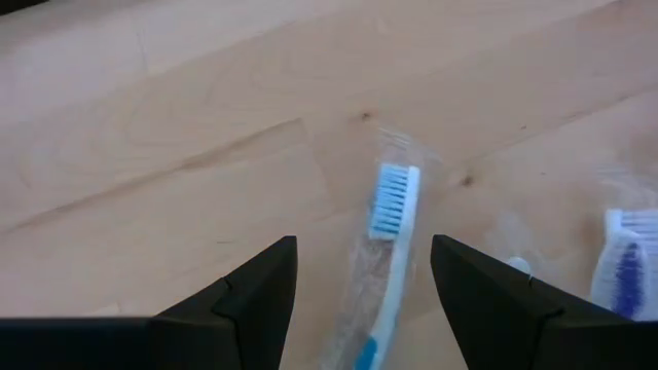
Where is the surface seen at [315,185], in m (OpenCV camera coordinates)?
(-0.006, -0.001, 0.119)

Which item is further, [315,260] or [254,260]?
[315,260]

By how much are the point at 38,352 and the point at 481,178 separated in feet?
0.405

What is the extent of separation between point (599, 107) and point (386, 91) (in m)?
0.085

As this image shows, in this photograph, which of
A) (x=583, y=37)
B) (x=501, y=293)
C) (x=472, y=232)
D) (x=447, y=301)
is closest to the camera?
(x=501, y=293)

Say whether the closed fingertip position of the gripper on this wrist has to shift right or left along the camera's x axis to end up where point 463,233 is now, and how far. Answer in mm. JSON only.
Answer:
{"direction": "right", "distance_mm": 37}

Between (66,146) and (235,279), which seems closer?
(235,279)

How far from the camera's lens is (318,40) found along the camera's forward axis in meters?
0.136

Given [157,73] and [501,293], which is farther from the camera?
[157,73]

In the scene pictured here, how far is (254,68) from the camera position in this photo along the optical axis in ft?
0.433

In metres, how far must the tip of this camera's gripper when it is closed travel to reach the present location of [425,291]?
0.029

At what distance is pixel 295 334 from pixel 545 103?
129mm

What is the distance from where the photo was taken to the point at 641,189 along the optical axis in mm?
120

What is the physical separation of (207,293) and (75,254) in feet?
0.245

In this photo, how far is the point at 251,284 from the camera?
71mm

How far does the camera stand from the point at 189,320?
5.6 cm

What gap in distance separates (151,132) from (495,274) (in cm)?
12.2

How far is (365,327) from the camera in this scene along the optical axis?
11.5 centimetres

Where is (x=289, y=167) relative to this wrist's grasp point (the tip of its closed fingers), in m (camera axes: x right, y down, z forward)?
(-0.025, -0.027, 0.011)

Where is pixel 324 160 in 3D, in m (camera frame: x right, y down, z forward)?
(-0.003, -0.010, 0.122)

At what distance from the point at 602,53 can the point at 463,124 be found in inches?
2.81

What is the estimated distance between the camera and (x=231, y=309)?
0.061 metres

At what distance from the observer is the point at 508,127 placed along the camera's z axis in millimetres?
127

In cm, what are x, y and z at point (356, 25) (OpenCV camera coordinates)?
(1.0, -6.8, 13.9)

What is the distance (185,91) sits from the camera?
0.129m

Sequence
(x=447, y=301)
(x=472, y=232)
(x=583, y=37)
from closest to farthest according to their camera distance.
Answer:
1. (x=447, y=301)
2. (x=472, y=232)
3. (x=583, y=37)

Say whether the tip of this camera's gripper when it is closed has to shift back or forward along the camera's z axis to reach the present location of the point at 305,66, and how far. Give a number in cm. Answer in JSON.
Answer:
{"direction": "forward", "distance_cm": 2.3}
